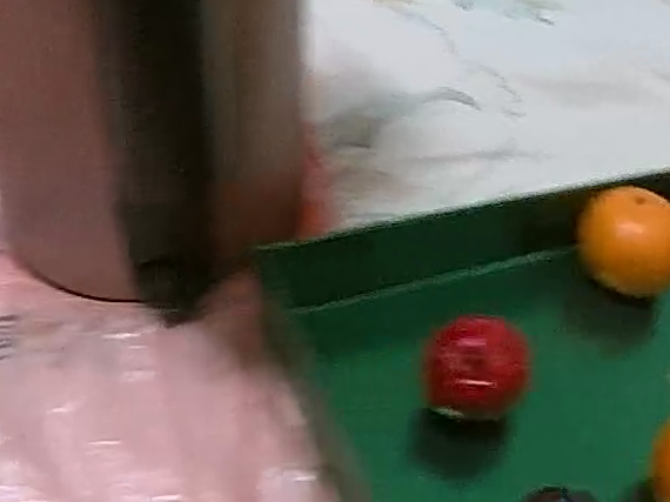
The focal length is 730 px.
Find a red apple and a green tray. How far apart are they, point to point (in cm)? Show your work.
Red apple: at (476, 367), depth ≈ 20.1 cm
Green tray: at (350, 270), depth ≈ 25.7 cm
Difference in the image plane ≈ 4.2 cm
Depth difference = 25.7 − 20.1 = 5.6 cm
Distance = √(difference in the image plane² + depth difference²) = √(4.2² + 5.6²) = 7.0 cm
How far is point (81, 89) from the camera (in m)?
0.225
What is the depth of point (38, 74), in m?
0.224
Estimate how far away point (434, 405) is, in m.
0.210
